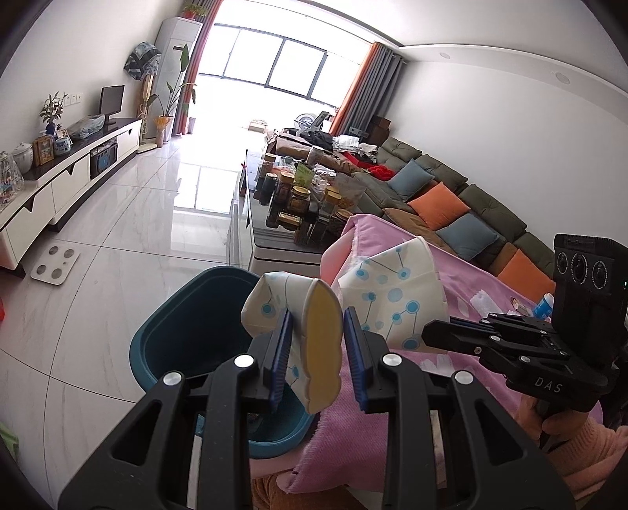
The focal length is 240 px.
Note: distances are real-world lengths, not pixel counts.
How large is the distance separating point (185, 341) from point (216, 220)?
1.43m

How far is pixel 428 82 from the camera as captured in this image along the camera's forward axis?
2429 mm

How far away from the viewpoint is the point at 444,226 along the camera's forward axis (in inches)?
67.44

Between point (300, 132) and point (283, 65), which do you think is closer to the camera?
point (300, 132)

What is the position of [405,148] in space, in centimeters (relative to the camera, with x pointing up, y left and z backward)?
(121.0, -101.4, -251.6)

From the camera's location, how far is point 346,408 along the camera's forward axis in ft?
0.52

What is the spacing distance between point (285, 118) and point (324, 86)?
104.4cm

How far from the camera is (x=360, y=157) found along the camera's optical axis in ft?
8.69

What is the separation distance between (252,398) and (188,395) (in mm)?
24

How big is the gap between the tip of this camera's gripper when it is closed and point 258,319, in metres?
0.04

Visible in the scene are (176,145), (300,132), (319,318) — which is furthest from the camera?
(300,132)

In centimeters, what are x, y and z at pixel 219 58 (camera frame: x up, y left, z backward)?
(358.0, 183.5, -307.9)

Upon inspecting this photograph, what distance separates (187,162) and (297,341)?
2.61 metres

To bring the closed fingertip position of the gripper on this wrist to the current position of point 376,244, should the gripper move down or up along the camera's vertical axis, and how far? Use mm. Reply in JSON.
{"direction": "up", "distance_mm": 48}

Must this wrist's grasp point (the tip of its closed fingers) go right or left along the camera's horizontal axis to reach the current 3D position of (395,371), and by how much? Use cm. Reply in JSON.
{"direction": "right", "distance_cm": 2.6}

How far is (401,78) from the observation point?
2.90 metres

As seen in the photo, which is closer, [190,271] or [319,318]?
[319,318]

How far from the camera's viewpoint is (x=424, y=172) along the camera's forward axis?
2.08 metres

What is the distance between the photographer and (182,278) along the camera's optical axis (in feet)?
3.43

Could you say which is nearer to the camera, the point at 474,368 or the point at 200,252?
the point at 474,368

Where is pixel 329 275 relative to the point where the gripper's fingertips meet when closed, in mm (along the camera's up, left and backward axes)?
(-18, -25, -407)

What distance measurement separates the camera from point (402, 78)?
113.79 inches

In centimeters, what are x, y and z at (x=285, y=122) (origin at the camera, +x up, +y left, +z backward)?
(241.3, 60.7, -399.3)

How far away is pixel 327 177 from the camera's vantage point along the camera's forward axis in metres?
1.23

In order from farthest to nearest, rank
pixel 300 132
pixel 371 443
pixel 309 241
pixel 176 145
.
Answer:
pixel 300 132 → pixel 176 145 → pixel 309 241 → pixel 371 443

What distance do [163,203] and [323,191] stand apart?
1195 mm

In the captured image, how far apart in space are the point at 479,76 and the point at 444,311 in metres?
3.07
